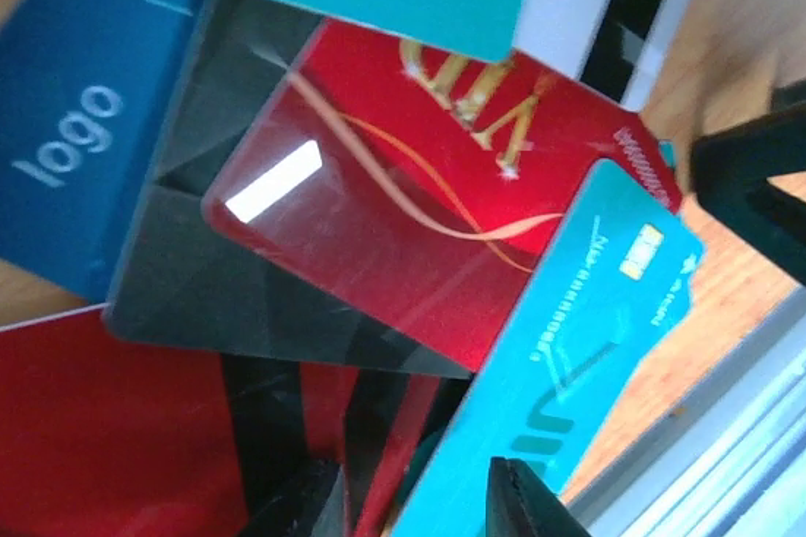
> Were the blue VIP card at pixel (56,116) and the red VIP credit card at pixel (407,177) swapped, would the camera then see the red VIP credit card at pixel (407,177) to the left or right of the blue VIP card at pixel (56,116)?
left
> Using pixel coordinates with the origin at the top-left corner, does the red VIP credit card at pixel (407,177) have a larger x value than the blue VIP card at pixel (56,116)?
yes
